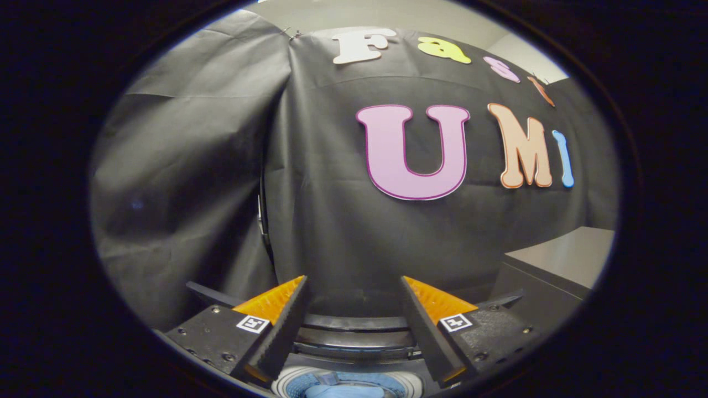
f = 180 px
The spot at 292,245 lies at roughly 15.8 inches from the camera.
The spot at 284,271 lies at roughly 16.0 inches from the camera.
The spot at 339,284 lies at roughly 19.1 inches from the camera.
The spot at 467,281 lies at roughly 17.4 inches from the camera.
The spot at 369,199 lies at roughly 18.5 inches from the camera.
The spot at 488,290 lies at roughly 16.9 inches from the camera.
